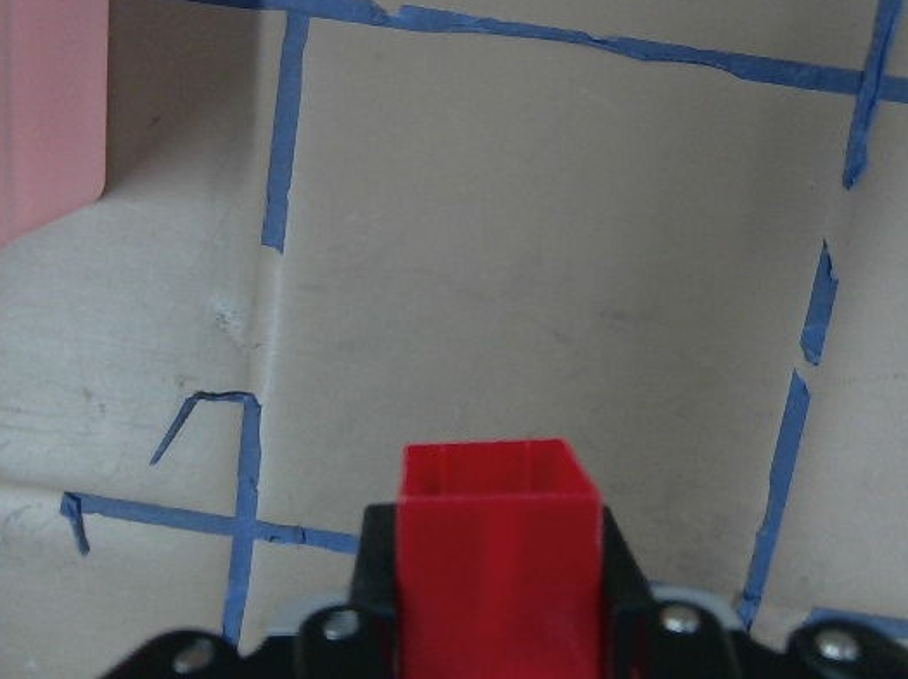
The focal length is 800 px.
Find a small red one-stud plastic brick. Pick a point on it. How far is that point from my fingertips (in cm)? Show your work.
Where the fingertips would meet: at (488, 559), depth ≈ 16.0 cm
Small red one-stud plastic brick: at (498, 519), depth ≈ 12.2 cm
Ahead = object depth - fingertip depth = 12.2 - 16.0 = -3.8 cm
Right of the fingertips ≈ -0.1 cm
Down from the fingertips ≈ -2.0 cm
Straight-line distance = √(ahead² + right² + down²) = √((-3.8)² + (-0.1)² + (-2.0)²) = 4.3 cm
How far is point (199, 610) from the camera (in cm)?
38.5
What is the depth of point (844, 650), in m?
0.10
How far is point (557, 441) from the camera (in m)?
0.16
